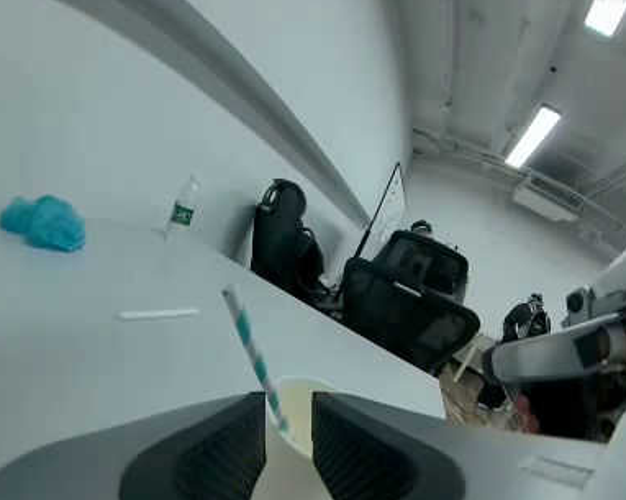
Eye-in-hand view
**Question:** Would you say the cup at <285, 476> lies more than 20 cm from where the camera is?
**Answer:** No.

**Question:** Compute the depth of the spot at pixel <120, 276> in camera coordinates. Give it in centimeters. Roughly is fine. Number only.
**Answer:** 36

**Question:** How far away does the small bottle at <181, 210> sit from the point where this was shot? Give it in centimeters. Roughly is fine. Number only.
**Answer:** 72

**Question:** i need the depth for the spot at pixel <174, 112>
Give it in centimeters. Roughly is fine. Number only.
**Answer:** 82

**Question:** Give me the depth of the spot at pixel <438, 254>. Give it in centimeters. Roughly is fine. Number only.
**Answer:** 77

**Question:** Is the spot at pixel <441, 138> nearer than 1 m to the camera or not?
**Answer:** No.

